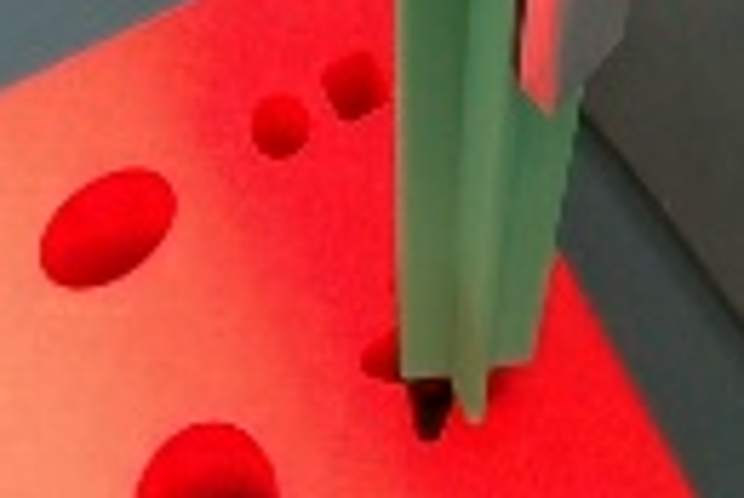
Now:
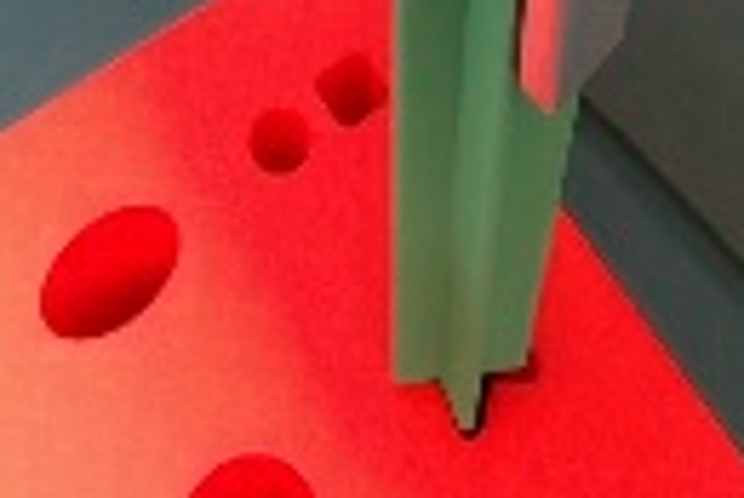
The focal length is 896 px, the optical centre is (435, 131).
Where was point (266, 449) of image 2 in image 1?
[233, 419]
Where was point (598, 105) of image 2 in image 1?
[606, 133]
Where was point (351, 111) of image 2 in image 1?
[353, 107]
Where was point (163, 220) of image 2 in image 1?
[162, 186]
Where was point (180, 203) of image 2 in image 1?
[180, 172]
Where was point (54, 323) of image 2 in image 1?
[51, 270]
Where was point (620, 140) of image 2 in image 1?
[627, 170]
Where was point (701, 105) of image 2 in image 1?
[707, 148]
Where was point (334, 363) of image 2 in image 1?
[307, 348]
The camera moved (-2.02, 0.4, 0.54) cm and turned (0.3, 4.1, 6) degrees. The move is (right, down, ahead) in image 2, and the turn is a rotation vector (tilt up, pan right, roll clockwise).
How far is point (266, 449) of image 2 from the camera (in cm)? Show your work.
In image 1: (233, 419)
Lens distortion: small, but non-square pixels can throw off triangulation
Estimated depth ≈ 21.6 cm
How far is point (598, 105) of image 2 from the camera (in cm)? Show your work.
In image 1: (606, 133)
Lens distortion: small
Corrected for the turn = (606, 133) rotated by (-0.3, -4.1, -6) degrees = (540, 123)
Parallax in x = 540 - 598 = -58 px
Pixels from centre = 540 - 435 = 105 px
Depth = (focal length · move right - pixels from centre · move ahead) / parallax = (896 · (-2.02) - 105 · 0.54) / (-58) = (-1809.92 - 56.7) / (-58) = -1866.62 / (-58) = 32.2 cm
